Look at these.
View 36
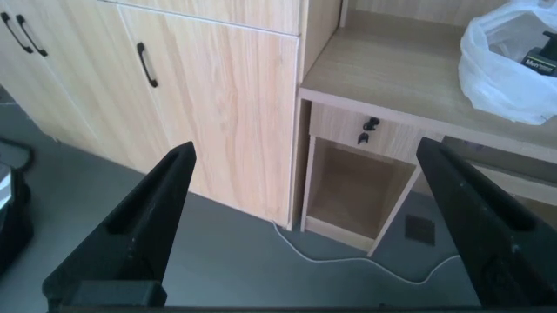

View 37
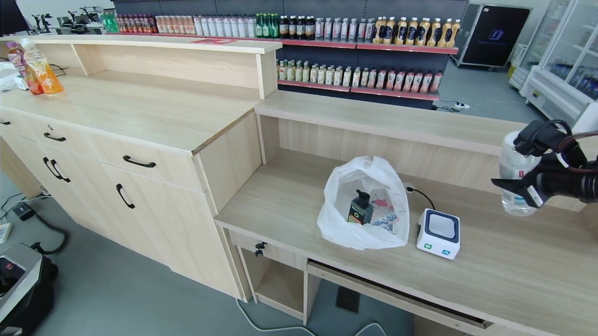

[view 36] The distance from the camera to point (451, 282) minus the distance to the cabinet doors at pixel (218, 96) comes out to 247 millimetres.
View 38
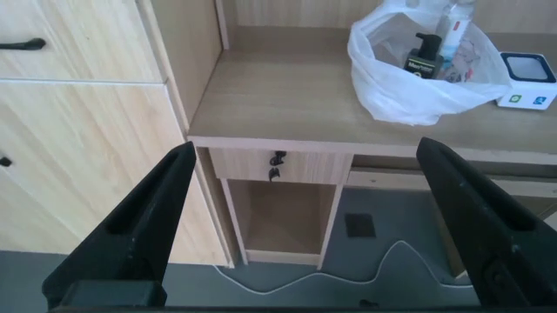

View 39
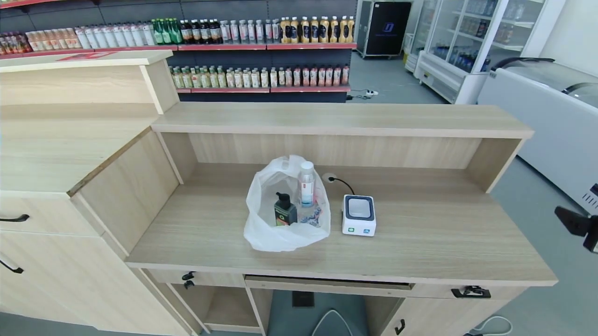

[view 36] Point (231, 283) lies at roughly 911 millimetres from the camera.
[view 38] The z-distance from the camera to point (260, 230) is 921 millimetres.
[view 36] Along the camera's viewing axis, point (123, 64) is 719 millimetres out.
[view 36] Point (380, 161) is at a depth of 1094 millimetres.
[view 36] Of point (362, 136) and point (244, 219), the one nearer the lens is point (362, 136).
